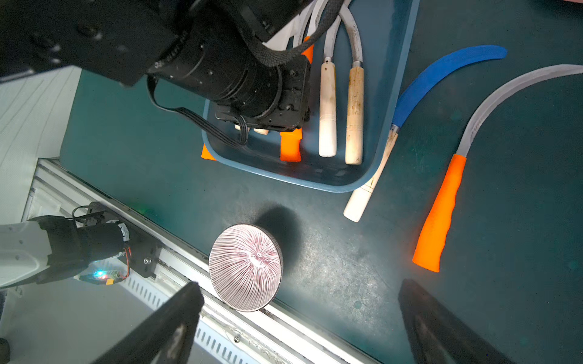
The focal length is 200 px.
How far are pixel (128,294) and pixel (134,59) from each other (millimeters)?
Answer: 485 mm
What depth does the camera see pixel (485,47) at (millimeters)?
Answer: Approximately 272 mm.
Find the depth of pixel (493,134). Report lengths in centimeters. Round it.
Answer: Pixel (493,134) sits about 27 cm away.
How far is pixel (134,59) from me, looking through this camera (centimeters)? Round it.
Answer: It's 11 cm away.
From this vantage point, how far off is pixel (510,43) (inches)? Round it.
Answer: Estimated at 10 in.
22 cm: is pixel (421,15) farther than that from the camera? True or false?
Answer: true
